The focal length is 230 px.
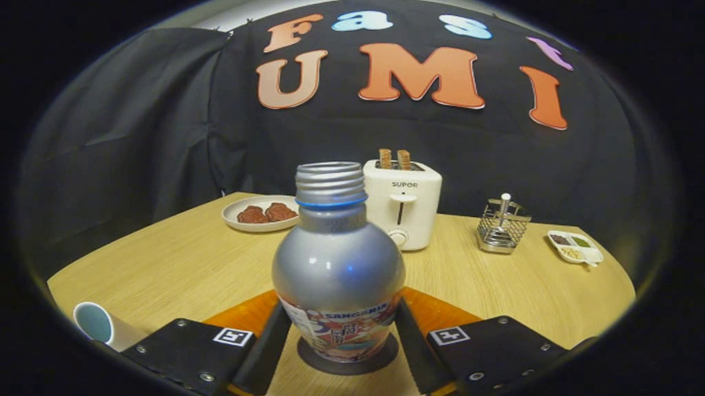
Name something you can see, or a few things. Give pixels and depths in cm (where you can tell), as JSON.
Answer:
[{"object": "small divided dish", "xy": [575, 246]}, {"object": "printed label band", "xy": [343, 328]}, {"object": "pale wood-grain worktop", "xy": [179, 264], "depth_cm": 27.4}, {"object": "wire holder", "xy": [501, 226]}, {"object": "white toaster", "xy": [403, 203], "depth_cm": 34.5}, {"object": "dark round coaster", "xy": [372, 364]}]

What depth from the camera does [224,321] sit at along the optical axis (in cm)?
8.3

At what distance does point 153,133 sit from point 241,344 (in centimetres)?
80.8

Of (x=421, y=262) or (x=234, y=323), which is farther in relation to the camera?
(x=421, y=262)

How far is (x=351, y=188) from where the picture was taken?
0.090 meters

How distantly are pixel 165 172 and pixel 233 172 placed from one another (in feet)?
0.813

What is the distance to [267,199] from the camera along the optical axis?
0.544 meters

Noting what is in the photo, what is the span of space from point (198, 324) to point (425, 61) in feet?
2.362

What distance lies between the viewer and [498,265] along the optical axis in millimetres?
313

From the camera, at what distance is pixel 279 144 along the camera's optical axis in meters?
0.719

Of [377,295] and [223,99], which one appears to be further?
[223,99]

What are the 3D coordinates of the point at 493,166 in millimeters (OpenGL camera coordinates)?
(418, 112, -566)

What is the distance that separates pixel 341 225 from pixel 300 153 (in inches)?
26.34

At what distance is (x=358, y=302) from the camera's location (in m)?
0.086

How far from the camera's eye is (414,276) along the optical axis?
0.302 metres

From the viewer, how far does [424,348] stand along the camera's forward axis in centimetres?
7.1

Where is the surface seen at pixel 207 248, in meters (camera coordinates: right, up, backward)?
(-0.258, -0.101, -0.333)
